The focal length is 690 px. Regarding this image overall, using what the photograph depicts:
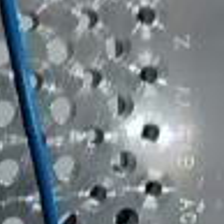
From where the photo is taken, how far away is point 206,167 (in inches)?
9.76

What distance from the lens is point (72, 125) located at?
9.29 inches

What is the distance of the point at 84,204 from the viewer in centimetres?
23.7

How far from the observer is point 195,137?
0.247 m

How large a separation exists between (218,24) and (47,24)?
60 mm

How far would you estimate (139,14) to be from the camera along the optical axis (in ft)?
0.789

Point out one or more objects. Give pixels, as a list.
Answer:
- blue cable (24, 67)

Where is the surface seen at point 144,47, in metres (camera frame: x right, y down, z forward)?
(0.011, -0.022, 0.241)

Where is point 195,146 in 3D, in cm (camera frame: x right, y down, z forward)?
(2.9, 1.2, 24.7)

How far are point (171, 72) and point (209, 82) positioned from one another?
14 millimetres

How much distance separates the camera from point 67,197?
236 millimetres

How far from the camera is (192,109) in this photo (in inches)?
9.69

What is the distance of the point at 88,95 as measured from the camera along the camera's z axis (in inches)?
9.33
